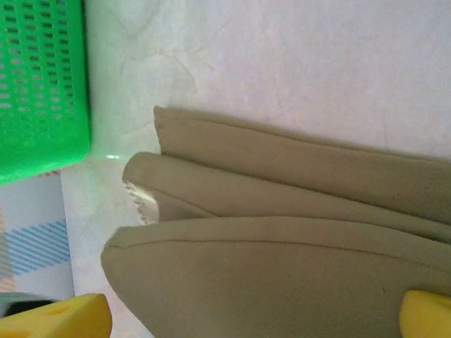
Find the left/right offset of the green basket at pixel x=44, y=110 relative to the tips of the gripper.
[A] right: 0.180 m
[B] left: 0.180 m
B
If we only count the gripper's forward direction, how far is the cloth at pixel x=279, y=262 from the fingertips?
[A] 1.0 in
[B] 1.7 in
A
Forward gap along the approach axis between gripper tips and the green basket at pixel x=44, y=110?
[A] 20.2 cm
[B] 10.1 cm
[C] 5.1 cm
A
